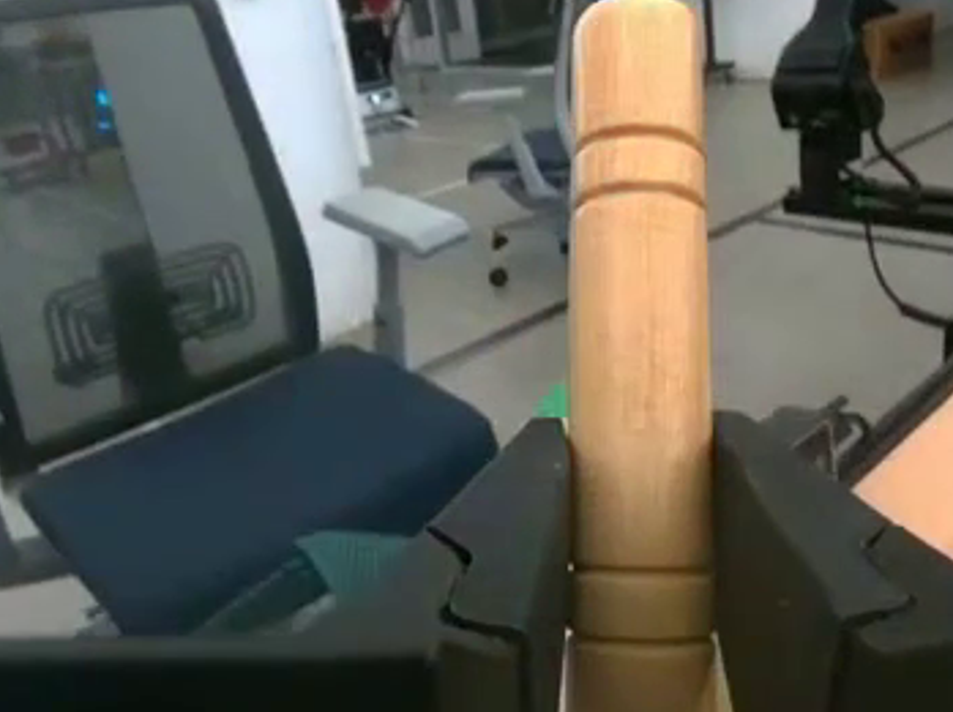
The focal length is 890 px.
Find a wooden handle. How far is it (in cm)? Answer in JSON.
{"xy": [643, 710], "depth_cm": 9.1}
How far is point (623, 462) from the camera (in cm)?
9.4
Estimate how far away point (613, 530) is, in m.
0.093
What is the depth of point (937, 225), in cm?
78.4
